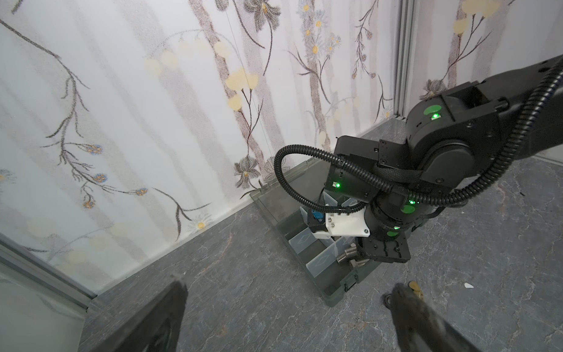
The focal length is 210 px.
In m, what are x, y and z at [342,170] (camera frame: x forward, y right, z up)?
(0.227, 0.069, 0.006)

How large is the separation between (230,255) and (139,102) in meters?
0.379

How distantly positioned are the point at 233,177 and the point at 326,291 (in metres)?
0.385

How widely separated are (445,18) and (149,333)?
897 millimetres

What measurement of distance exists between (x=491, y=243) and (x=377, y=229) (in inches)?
11.69

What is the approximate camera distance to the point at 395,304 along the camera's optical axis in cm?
8.8

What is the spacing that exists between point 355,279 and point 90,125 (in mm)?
589

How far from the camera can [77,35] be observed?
0.356 metres

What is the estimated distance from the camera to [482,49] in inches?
21.89

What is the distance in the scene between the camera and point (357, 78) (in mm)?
699

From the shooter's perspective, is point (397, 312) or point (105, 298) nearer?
point (397, 312)

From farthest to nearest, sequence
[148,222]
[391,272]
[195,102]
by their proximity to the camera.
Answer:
1. [148,222]
2. [195,102]
3. [391,272]

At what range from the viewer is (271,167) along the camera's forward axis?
675mm

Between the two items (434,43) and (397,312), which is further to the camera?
(434,43)

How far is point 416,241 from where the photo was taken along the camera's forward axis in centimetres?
42.1

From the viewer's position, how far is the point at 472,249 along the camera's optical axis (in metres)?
0.386

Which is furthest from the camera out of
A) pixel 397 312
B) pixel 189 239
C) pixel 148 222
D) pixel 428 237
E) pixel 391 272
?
pixel 189 239

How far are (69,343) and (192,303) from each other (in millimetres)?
281

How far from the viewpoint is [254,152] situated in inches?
24.59

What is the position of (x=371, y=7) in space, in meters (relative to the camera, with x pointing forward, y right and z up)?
(0.617, 0.277, 0.486)

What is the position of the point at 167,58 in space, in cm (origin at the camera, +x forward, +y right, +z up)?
(42.8, -23.8, 23.1)

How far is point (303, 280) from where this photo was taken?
0.415 metres

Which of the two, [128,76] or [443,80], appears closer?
[128,76]
